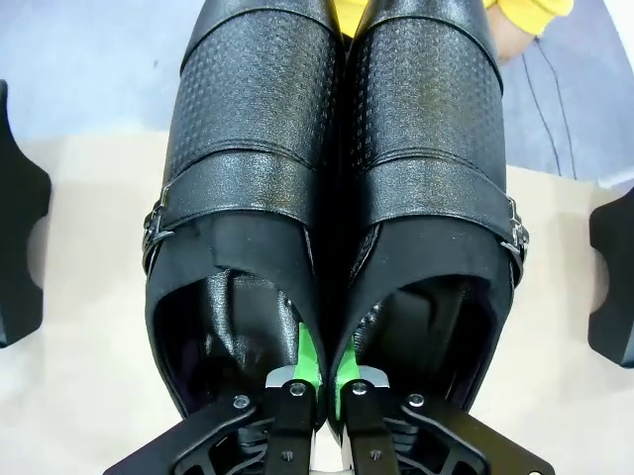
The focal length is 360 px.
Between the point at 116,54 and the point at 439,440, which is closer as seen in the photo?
the point at 439,440

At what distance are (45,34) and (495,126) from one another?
79.95 inches

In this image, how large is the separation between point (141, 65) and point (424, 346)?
1.431m

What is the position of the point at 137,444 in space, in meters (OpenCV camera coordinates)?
(-0.182, 0.202, 0.289)

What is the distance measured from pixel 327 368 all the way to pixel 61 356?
13.22 inches

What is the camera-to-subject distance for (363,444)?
77mm

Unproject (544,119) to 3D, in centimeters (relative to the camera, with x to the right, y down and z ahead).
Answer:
(94.0, -52.0, 122.1)

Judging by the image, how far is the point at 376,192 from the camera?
11.3 centimetres

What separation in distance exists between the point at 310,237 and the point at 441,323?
57 millimetres

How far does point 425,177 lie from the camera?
107 millimetres

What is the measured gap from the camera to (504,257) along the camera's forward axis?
0.105 metres

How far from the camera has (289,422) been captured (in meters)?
0.085

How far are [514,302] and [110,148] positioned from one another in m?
0.439

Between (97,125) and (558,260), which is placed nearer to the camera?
(558,260)

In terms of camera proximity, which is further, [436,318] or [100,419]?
[100,419]

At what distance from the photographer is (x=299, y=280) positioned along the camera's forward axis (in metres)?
0.108

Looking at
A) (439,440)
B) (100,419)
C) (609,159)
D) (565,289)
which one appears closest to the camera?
(439,440)

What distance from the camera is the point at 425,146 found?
11.1cm

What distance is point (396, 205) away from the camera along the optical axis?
10.7 centimetres

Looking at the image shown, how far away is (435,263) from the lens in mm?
99

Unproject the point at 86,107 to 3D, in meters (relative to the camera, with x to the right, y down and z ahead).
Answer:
(-0.900, -0.532, 1.117)

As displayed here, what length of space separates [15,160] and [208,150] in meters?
0.283

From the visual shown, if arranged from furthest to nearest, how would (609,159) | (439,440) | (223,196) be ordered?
(609,159)
(223,196)
(439,440)
